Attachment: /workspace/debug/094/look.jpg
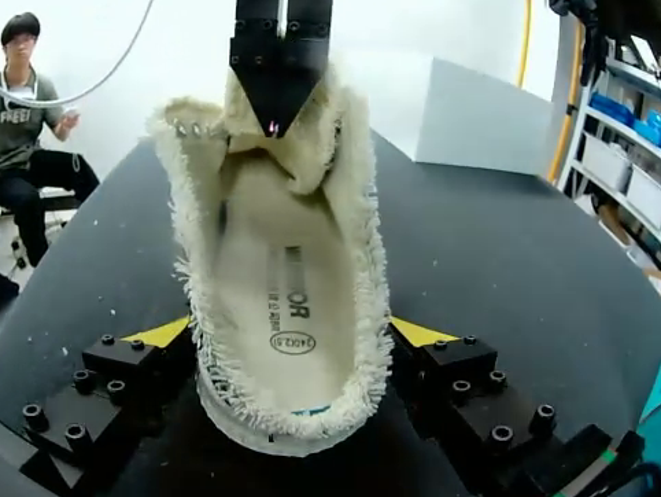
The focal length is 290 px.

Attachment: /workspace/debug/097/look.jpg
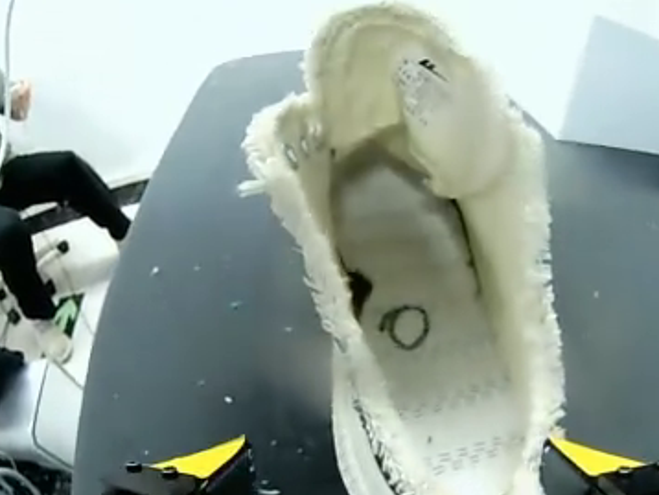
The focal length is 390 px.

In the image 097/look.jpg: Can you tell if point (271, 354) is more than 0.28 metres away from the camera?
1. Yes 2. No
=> 2. No
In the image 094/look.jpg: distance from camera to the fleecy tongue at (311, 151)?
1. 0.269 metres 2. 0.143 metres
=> 2. 0.143 metres
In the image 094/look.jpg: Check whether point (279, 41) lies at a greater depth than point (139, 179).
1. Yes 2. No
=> 2. No
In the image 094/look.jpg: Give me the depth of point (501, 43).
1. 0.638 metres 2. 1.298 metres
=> 2. 1.298 metres
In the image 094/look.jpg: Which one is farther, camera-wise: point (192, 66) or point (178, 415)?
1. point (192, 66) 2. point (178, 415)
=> 1. point (192, 66)
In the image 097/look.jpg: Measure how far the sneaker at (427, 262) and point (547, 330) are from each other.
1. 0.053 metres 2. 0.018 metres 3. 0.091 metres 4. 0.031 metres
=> 3. 0.091 metres
